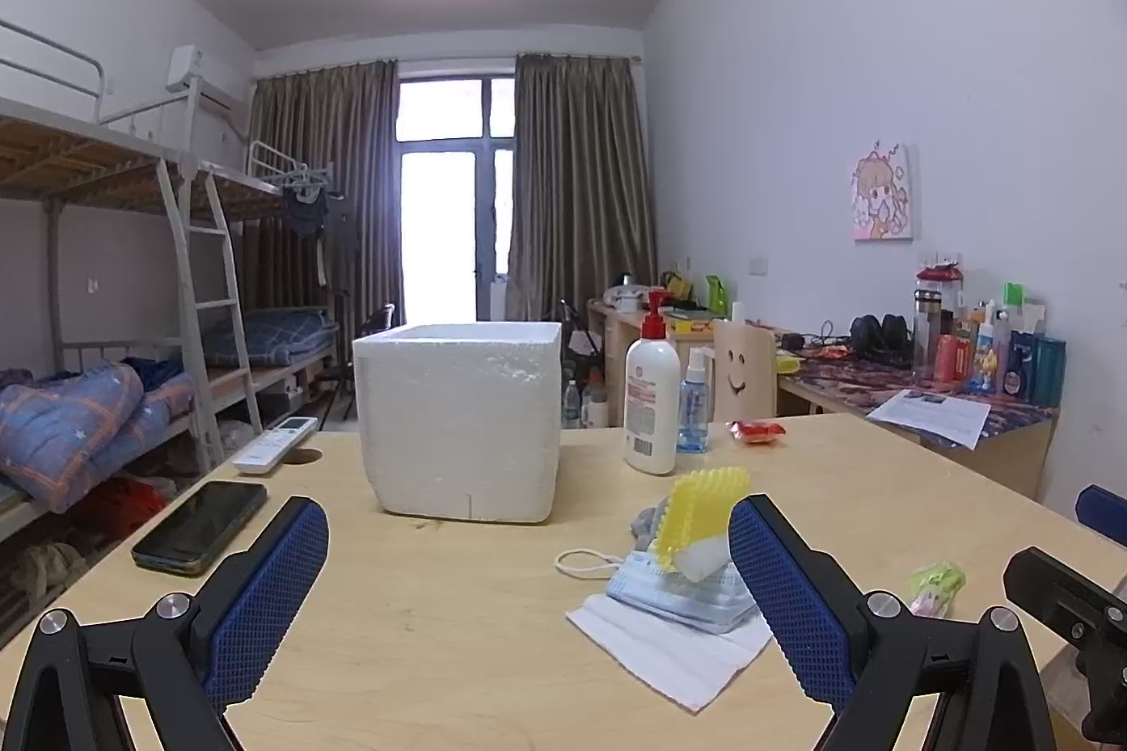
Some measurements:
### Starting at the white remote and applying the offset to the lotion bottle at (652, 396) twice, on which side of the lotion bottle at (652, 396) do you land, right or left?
right

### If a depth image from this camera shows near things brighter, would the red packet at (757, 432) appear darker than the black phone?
yes

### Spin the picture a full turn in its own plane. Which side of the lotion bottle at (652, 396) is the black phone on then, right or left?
left

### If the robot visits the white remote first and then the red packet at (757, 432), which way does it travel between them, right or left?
right

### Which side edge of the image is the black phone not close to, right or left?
right

